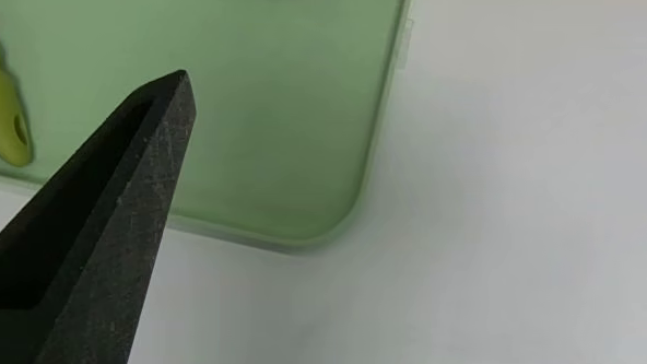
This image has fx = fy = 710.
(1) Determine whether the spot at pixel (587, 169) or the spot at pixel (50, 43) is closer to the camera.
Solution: spot at pixel (587, 169)
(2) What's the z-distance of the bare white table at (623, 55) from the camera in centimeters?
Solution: 37.1
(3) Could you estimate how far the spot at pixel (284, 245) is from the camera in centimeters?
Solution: 36.4
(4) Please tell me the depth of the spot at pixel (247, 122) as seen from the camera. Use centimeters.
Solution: 38.7
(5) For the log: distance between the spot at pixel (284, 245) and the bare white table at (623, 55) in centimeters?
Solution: 20.9
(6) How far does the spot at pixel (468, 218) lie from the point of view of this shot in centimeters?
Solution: 36.0
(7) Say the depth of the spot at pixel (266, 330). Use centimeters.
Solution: 36.1
